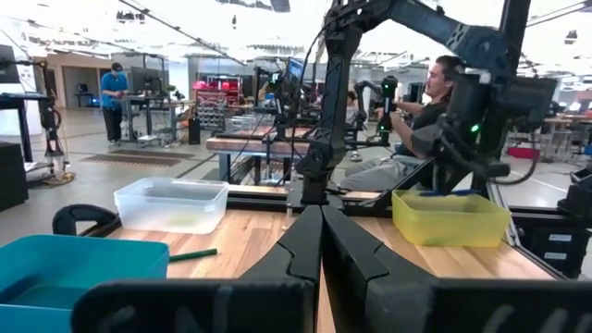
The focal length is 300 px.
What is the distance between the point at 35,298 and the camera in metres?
0.354

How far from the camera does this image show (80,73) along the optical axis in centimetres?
471.4

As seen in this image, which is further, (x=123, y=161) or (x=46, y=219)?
(x=123, y=161)

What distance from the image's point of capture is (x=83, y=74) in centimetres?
472.4

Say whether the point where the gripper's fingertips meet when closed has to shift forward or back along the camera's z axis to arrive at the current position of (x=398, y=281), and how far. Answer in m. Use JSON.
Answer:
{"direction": "back", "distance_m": 0.053}

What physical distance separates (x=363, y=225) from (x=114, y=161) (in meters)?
4.569

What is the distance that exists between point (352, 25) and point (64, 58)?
5709 mm

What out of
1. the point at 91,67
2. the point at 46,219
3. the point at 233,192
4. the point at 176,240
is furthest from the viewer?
the point at 91,67

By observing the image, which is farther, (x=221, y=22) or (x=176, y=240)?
(x=221, y=22)

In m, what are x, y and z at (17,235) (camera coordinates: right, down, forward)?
(-2.074, 0.490, 2.191)

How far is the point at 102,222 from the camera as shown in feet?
1.720

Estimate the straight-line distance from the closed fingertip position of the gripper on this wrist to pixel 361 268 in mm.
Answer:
47

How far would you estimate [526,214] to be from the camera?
657mm

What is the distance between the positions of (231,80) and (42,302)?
4688mm

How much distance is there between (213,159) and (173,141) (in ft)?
4.487

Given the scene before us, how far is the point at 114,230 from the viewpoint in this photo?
1.759 feet

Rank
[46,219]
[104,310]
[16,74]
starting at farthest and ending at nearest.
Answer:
[16,74] → [46,219] → [104,310]

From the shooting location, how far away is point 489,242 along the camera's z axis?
1.792 ft

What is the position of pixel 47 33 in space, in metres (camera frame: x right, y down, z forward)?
(-3.600, -1.947, 4.266)

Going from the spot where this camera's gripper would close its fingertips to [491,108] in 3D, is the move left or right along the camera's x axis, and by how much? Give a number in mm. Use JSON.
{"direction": "right", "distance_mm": 296}

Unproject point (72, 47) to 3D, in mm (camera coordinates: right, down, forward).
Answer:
(-3333, -1796, 4382)

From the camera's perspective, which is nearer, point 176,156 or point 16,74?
point 16,74

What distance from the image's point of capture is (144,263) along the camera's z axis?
37.2 centimetres

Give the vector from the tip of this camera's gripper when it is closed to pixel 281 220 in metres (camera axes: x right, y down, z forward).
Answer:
(-0.044, 0.088, 0.514)

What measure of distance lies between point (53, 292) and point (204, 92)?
4.775 m

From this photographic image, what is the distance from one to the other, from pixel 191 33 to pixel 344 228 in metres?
4.928

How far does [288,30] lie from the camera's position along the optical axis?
14.223 feet
